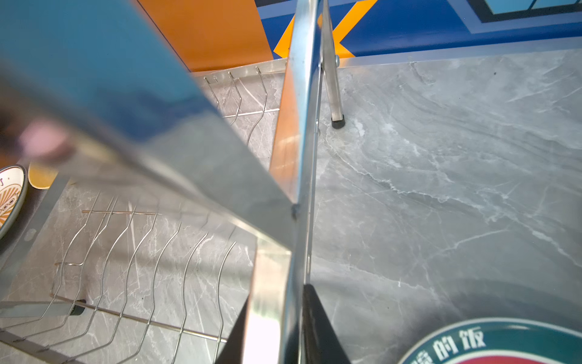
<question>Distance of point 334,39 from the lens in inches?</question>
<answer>Around 12 inches.</answer>
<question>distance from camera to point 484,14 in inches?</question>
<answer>It's about 9 inches away.</answer>
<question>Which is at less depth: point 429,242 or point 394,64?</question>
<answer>I'd say point 429,242.</answer>
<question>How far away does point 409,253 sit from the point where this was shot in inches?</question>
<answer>I'd estimate 7 inches.</answer>
